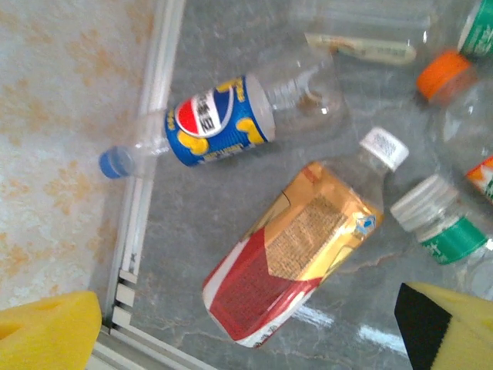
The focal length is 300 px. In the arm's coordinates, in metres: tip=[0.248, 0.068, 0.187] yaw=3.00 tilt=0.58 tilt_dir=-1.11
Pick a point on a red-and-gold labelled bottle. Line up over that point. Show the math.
Red-and-gold labelled bottle: pixel (293, 243)
Going straight down, the gripper lands at: (308, 239)
Error right in the picture ~ -0.011 m
Error up in the picture ~ -0.003 m
Picture right, in the arm's axes = (cos(yaw), sin(yaw)) = (cos(3.00), sin(3.00)) = (-0.990, 0.141)
Picture up, in the arm's axes = (-sin(yaw), cos(yaw)) = (-0.141, -0.990)
Move = error right * picture right + error up * picture up = -0.011 * (-0.990, 0.141) + (-0.003) * (-0.141, -0.990) = (0.011, 0.001) m
New position = tip + move = (0.248, 0.068) + (0.011, 0.001) = (0.259, 0.069) m
Length of the move = sqrt(0.011**2 + 0.001**2) = 0.011 m
Lined up before moving (within 0.02 m)? 0.011 < 0.02, so yes
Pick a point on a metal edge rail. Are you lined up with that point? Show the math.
Metal edge rail: pixel (160, 81)
Going straight down, the gripper lands at: (308, 239)
Error right in the picture ~ -0.178 m
Error up in the picture ~ 0.159 m
Picture right, in the arm's axes = (cos(yaw), sin(yaw)) = (cos(3.00), sin(3.00)) = (-0.990, 0.141)
Picture up, in the arm's axes = (-sin(yaw), cos(yaw)) = (-0.141, -0.990)
Move = error right * picture right + error up * picture up = -0.178 * (-0.990, 0.141) + 0.159 * (-0.141, -0.990) = (0.154, -0.183) m
New position = tip + move = (0.248, 0.068) + (0.154, -0.183) = (0.402, -0.115) m
Length of the move = sqrt(0.154**2 + (-0.183)**2) = 0.239 m
Lined up (within 0.02 m)? 0.239 >= 0.02, so no
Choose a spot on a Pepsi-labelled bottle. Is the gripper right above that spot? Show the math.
Pepsi-labelled bottle: pixel (224, 119)
Going straight down, the gripper lands at: (308, 239)
Error right in the picture ~ -0.063 m
Error up in the picture ~ 0.087 m
Picture right, in the arm's axes = (cos(yaw), sin(yaw)) = (cos(3.00), sin(3.00)) = (-0.990, 0.141)
Picture up, in the arm's axes = (-sin(yaw), cos(yaw)) = (-0.141, -0.990)
Move = error right * picture right + error up * picture up = -0.063 * (-0.990, 0.141) + 0.087 * (-0.141, -0.990) = (0.050, -0.095) m
New position = tip + move = (0.248, 0.068) + (0.050, -0.095) = (0.298, -0.027) m
Length of the move = sqrt(0.050**2 + (-0.095)**2) = 0.107 m
Lined up (within 0.02 m)? 0.107 >= 0.02, so no
